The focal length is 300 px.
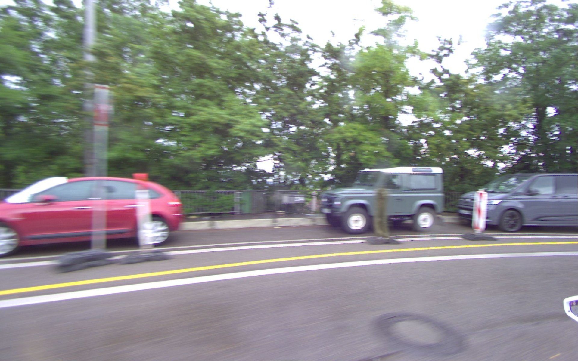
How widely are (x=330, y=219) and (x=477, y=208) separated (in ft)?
14.0

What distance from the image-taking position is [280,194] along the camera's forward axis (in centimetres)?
1466

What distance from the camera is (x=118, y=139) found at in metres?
10.6

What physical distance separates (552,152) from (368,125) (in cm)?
954

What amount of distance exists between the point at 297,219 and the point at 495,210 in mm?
6429

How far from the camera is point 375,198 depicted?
7619 mm

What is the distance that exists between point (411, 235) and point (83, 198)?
806 cm

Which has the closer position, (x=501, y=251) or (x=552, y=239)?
(x=501, y=251)

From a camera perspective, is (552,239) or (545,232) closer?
(552,239)

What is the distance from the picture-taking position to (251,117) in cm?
1146

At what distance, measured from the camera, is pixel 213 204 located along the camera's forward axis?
1175 centimetres

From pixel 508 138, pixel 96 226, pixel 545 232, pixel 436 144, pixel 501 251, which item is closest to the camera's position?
pixel 96 226

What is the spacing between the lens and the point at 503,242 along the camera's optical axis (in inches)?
295

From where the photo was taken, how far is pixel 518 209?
9537 mm

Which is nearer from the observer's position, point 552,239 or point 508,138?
point 552,239

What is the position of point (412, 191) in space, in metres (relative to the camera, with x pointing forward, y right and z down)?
(9.21, 3.78, 0.26)

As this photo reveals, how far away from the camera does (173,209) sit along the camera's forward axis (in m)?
6.80

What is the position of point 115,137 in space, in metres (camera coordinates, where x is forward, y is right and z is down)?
(10.42, -6.18, -1.53)

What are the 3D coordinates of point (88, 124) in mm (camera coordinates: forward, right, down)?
(9541, -6528, -1810)

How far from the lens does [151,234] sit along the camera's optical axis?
257 inches

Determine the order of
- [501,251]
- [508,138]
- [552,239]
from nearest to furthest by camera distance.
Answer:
[501,251] → [552,239] → [508,138]

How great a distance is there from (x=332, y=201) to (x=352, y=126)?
364cm

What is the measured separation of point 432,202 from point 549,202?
3.88 meters
